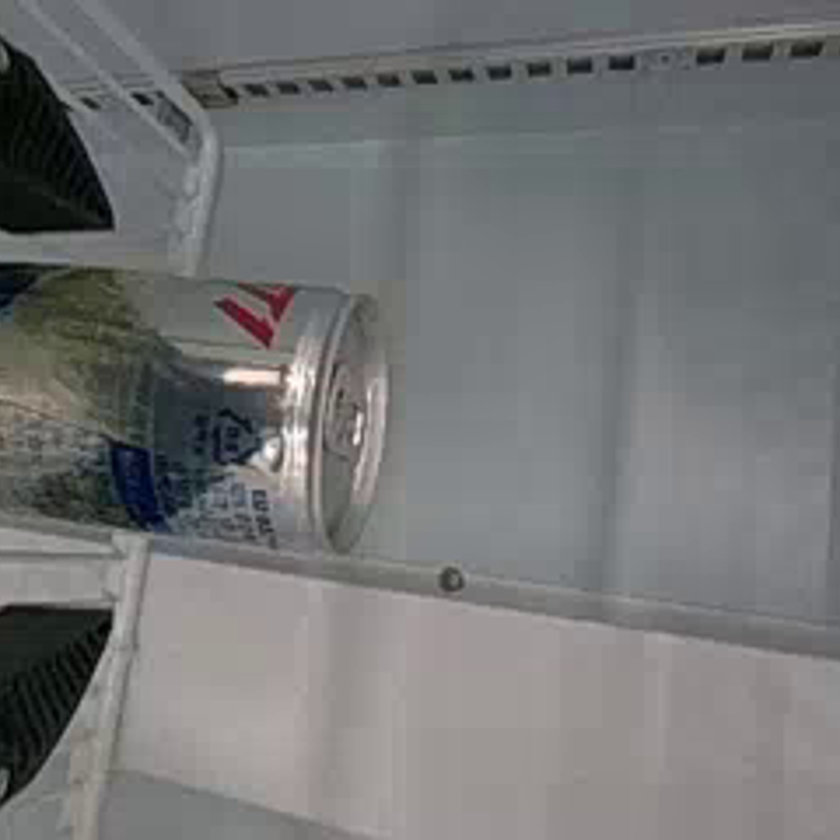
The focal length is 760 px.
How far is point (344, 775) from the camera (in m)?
0.27
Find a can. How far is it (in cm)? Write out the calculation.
Position in the image: (138, 400)
Edges: (48, 516), (71, 268)
Apparent size = √((71 - 48)² + (516 - 268)²) = 249 px
Real size ≈ 4.7 cm
Distance from the camera = focal length · real size / apparent size = 760 · 4.7 / 249 = 14.3 cm
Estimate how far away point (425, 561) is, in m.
0.29
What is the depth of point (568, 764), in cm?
24.7
